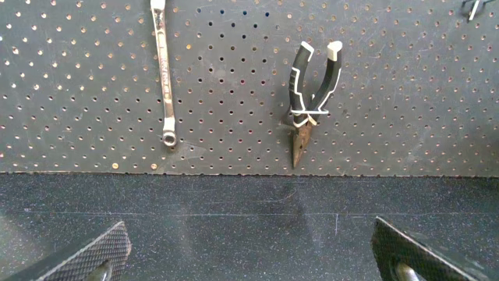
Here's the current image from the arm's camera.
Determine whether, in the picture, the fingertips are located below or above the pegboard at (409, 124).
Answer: below
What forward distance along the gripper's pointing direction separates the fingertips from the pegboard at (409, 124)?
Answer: around 26.4 cm
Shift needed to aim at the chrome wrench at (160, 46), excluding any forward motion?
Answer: 10.9 cm left / 4.3 cm up
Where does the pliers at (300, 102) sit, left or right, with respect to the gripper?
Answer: right
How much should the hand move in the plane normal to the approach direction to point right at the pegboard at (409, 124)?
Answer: 21.1 cm right / 6.0 cm down
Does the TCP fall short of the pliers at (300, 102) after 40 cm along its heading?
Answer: no
